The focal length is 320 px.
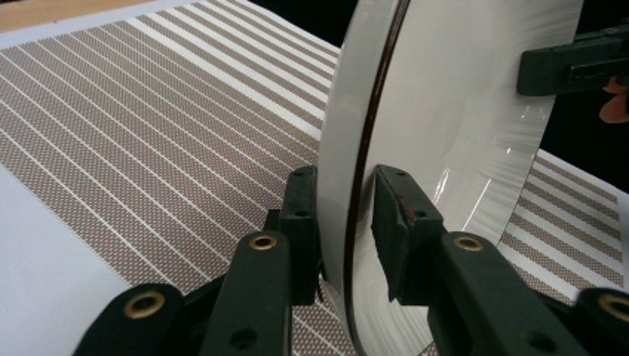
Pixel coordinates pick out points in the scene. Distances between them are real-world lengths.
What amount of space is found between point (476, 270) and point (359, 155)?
0.107ft

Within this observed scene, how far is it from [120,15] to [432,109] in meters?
0.316

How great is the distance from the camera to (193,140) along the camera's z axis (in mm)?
221

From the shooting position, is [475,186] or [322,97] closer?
[475,186]

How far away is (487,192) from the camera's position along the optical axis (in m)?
0.202

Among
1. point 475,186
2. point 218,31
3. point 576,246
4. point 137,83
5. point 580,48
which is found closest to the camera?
point 580,48

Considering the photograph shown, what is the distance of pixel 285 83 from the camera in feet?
0.937

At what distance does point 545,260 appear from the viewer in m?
0.210

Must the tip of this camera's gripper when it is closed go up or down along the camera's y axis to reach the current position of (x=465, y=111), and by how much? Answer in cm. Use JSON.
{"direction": "up", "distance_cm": 4.4}

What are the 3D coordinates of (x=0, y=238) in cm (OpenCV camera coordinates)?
(-15.3, 2.9, 15.6)

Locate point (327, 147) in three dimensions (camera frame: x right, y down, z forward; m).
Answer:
(0.003, -0.007, 0.078)

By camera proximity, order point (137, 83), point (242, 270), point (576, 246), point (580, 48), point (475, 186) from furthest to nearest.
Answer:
1. point (137, 83)
2. point (576, 246)
3. point (475, 186)
4. point (580, 48)
5. point (242, 270)

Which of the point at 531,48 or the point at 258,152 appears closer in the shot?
the point at 531,48

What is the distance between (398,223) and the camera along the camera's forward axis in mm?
78

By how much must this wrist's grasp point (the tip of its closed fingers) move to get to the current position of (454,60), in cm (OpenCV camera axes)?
(5.5, -6.2, 3.4)

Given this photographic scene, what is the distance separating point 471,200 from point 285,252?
167 millimetres

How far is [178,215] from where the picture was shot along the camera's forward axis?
18.2cm

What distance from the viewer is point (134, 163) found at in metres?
0.199

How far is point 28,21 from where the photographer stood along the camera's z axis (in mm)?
286

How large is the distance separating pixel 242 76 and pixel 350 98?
232 mm

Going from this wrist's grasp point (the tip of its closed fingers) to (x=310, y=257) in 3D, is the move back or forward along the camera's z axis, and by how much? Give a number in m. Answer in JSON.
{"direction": "back", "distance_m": 0.034}

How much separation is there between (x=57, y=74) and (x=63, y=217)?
13.4 centimetres

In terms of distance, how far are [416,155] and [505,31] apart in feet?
0.249

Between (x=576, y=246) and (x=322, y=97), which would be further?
(x=322, y=97)

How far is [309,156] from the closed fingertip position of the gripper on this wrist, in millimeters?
122

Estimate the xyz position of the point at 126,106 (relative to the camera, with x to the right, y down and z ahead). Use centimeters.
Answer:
(-13.6, -5.2, 23.1)

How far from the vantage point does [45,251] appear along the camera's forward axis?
156 mm
